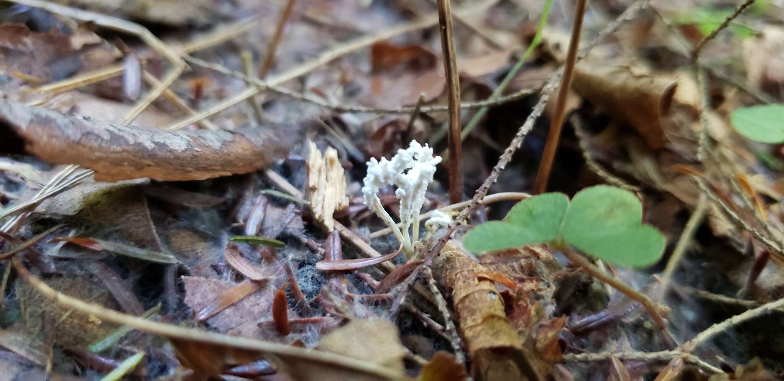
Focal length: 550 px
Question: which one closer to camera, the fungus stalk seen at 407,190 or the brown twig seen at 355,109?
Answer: The fungus stalk, it seems.

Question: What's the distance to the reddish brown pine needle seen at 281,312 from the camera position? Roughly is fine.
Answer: It's about 8 centimetres away.

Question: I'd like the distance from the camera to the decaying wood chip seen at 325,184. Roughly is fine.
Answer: Its depth is about 11 centimetres.

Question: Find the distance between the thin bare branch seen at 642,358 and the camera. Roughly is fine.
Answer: Depth: 9 centimetres.

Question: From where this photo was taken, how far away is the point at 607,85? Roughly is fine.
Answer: Looks like 13 centimetres.

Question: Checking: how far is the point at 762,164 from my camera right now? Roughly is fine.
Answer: I'd say 14 centimetres.

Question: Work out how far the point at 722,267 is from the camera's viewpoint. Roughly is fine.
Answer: It's roughly 11 centimetres from the lens.

